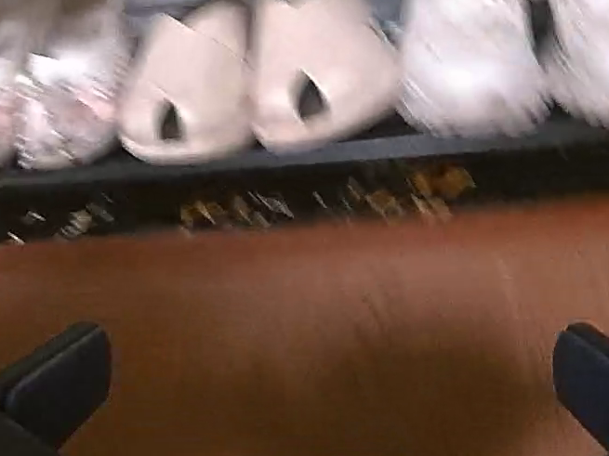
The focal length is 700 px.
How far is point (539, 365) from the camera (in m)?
0.337
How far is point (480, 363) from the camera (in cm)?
34.4
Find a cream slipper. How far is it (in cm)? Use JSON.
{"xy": [327, 72], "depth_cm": 39.6}
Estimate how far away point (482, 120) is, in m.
0.390
